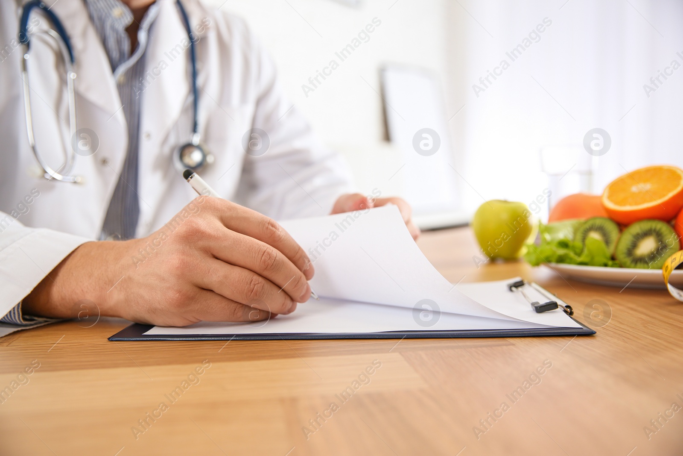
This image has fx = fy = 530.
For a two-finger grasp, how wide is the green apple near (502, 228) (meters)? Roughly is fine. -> The true width of the green apple near (502, 228) is 0.07 m.
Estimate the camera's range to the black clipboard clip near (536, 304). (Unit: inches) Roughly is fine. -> The distance from the camera to the black clipboard clip near (536, 304) is 14 in.
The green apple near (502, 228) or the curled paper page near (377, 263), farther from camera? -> Comparing the green apple near (502, 228) with the curled paper page near (377, 263), the object at greater depth is the green apple.
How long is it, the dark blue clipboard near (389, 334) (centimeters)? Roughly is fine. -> The maximum extent of the dark blue clipboard near (389, 334) is roughly 29 cm.
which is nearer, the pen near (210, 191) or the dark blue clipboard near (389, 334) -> Measured from the camera, the closer of the pen near (210, 191) and the dark blue clipboard near (389, 334) is the dark blue clipboard.
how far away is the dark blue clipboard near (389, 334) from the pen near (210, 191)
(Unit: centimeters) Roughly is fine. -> Going straight from the pen near (210, 191) to the dark blue clipboard near (389, 334) covers 17 cm.
